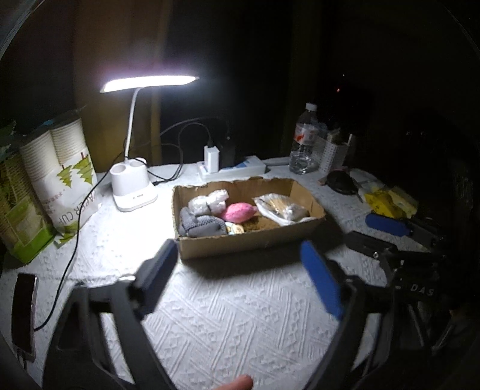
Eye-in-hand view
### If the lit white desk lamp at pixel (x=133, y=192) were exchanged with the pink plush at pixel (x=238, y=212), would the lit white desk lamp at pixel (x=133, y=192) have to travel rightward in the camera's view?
Yes.

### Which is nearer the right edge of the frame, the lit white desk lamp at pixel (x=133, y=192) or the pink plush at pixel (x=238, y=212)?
The pink plush.

